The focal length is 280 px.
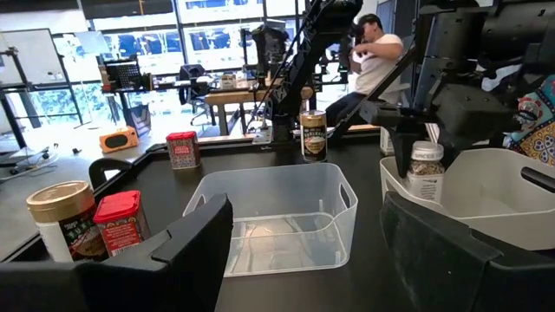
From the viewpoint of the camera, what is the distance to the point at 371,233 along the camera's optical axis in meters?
0.396

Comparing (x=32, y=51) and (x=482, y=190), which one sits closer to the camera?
(x=482, y=190)

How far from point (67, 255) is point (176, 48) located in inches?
139.28

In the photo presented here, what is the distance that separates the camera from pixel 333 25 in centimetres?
49.7

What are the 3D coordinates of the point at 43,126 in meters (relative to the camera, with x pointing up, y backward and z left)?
(0.419, -3.337, 2.835)

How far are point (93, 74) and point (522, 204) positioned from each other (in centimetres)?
405.1

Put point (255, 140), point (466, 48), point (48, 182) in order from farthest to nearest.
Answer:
point (48, 182)
point (255, 140)
point (466, 48)

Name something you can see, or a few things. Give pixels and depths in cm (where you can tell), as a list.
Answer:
- dark-topped jar (315,134): 65.1 cm
- person (377,52)
- tub (503,195): 43.5 cm

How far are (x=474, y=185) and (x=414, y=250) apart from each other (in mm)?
465

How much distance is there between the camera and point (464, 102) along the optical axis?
0.912 ft

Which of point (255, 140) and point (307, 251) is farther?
point (255, 140)

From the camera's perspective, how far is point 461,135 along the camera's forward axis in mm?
286

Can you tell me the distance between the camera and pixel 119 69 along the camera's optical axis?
266.2cm

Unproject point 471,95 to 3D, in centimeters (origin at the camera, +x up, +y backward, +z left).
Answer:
(6.7, -28.5, -19.5)

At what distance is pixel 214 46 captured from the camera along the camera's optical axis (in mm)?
3412

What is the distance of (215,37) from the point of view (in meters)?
3.382

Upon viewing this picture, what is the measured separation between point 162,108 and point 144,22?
1040 mm

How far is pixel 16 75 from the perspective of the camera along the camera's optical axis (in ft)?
10.068
